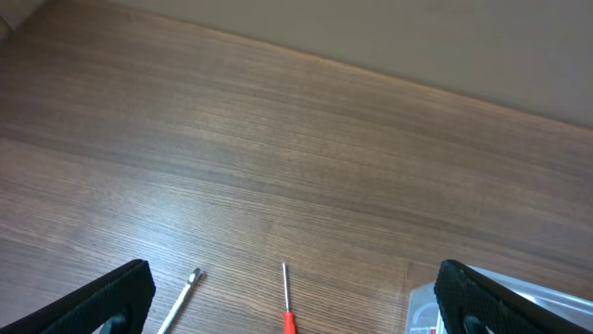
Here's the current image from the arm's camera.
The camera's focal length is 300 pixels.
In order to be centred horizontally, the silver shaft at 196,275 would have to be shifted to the right.
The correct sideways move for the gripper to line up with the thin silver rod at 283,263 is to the left.
